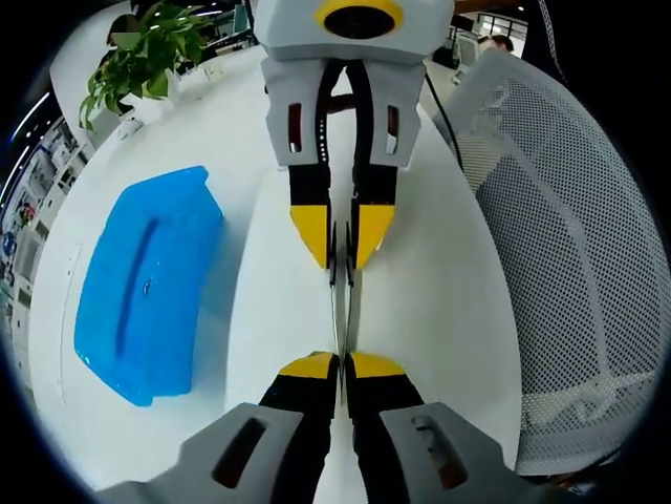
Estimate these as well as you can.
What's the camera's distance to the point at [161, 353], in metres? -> 0.086 metres
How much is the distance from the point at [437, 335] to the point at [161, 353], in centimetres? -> 17.0 centimetres
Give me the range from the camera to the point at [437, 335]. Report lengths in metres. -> 0.127 metres
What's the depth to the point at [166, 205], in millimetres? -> 159 millimetres
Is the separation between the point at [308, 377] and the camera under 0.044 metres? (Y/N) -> N
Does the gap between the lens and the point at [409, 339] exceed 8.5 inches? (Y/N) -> N
